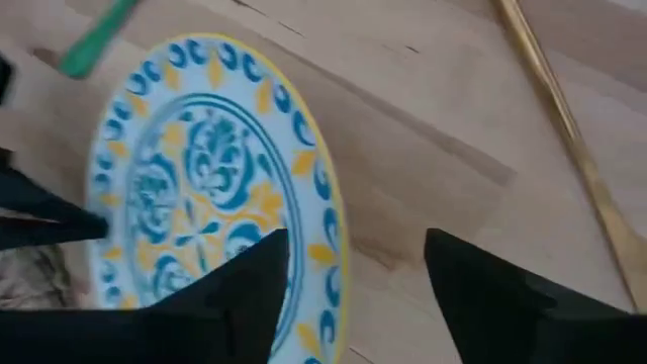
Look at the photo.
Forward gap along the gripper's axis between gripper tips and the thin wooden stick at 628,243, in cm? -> roughly 3.6 centimetres
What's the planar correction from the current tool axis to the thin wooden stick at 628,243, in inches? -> right by 5.1 inches, then down by 0.9 inches
